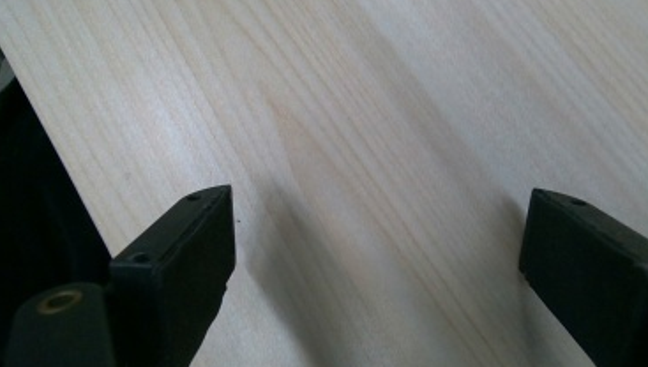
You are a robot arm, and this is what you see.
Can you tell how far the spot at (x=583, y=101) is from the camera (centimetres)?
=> 10.8
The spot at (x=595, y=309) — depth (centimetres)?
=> 6.9
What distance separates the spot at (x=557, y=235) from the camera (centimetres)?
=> 7.8
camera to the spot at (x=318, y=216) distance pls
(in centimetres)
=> 11.6
